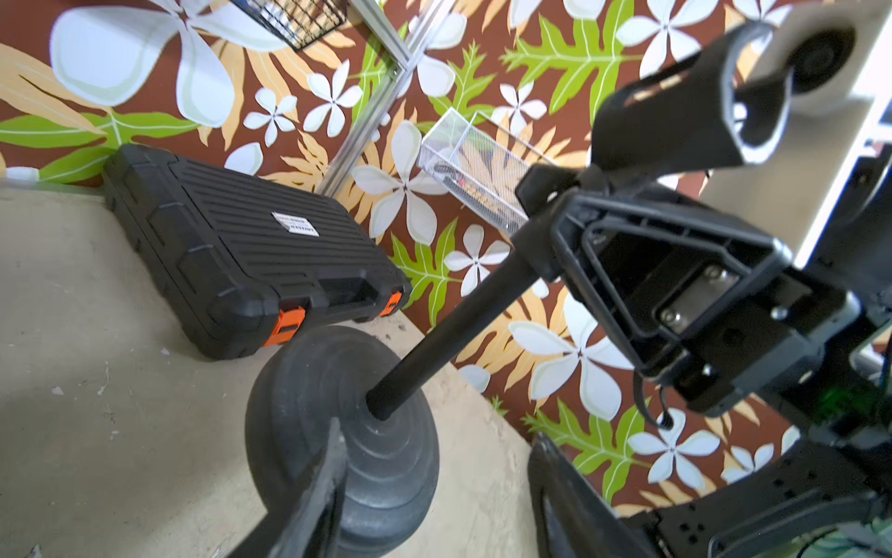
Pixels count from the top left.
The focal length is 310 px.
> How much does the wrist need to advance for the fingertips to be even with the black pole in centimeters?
5.3 cm
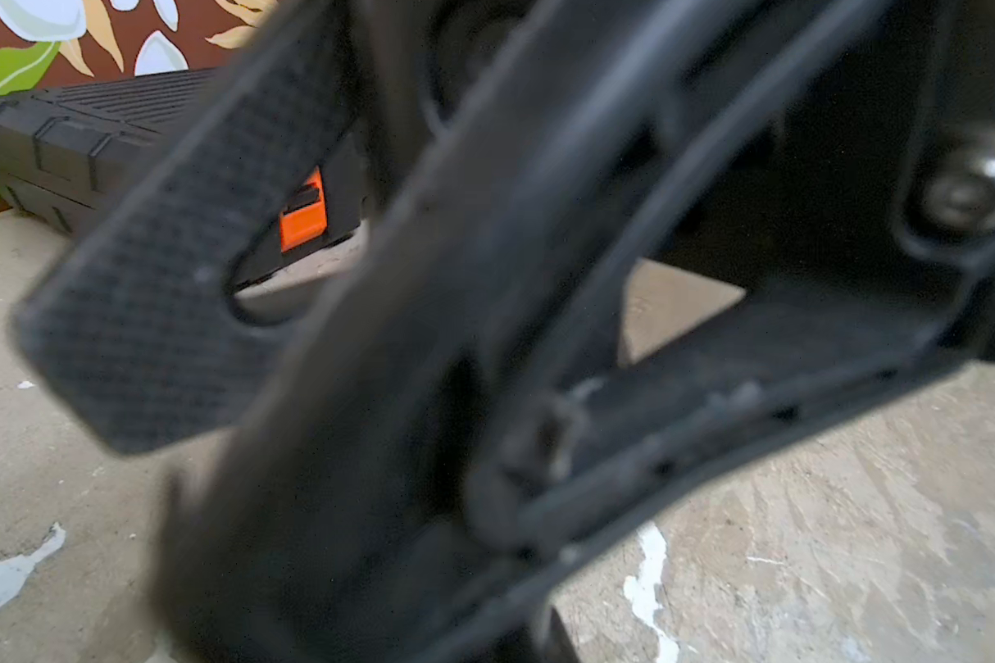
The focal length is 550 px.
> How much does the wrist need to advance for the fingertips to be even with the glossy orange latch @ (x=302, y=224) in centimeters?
27.9 cm
